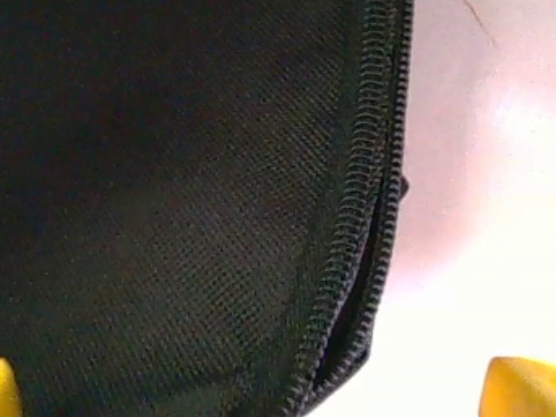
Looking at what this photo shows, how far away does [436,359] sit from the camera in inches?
8.09

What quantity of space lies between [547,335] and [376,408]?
59mm

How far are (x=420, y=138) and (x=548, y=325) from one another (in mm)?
71

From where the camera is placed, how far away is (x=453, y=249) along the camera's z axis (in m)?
0.21

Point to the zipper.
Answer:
(367, 174)

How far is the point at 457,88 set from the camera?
0.21m

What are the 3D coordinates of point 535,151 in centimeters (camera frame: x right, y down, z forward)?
(8.3, -1.9, 21.0)

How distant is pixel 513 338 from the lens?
209 mm

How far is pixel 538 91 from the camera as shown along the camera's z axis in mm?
211

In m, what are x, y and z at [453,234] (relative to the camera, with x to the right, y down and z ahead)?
(0.055, 0.008, 0.207)

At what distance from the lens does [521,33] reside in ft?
0.69

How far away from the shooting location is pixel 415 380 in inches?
8.05

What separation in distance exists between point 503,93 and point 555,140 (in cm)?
2.3

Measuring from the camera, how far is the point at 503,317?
208 millimetres
